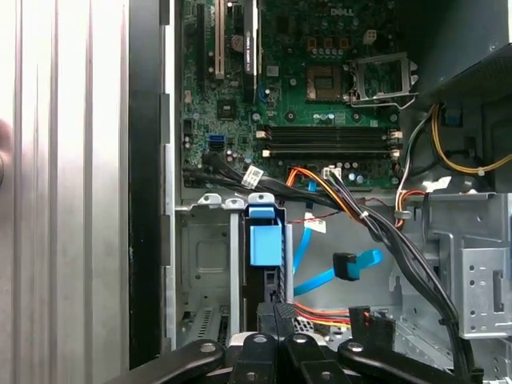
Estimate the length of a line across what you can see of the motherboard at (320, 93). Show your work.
True span ≈ 24.2 cm
Edge pixels: (183, 91), (409, 95)
Span in pixels = √((409 - 183)² + (95 - 91)²) = 226 px
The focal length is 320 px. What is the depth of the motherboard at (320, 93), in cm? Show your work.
Depth = focal length · true span / span in pixels = 320 · 24.2 / 226 = 34.3 cm
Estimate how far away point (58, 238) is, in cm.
35.9
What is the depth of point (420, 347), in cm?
27.2
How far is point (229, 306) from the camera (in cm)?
35.8
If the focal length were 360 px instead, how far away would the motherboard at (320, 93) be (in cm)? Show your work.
Depth = focal length · true span / span in pixels = 360 · 24.2 / 226 = 38.5 cm
